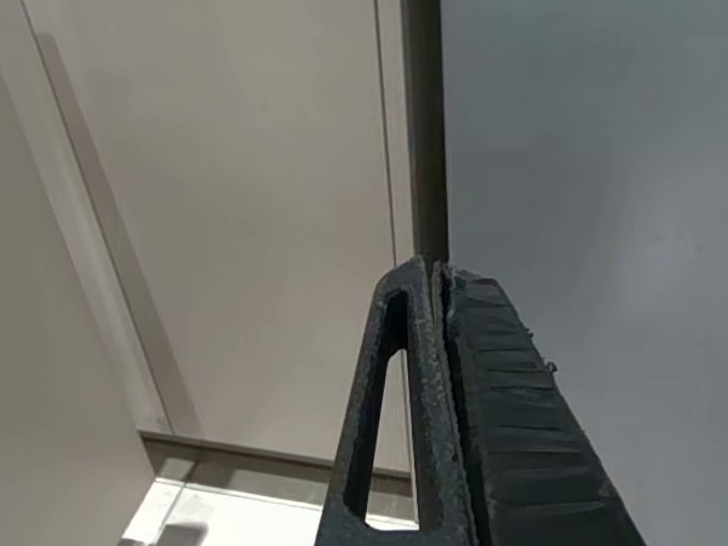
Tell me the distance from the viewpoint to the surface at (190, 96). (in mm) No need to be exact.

689

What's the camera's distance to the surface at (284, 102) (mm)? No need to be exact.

670

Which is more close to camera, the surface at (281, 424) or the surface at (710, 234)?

surface at (710, 234)

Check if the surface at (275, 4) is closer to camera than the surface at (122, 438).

yes

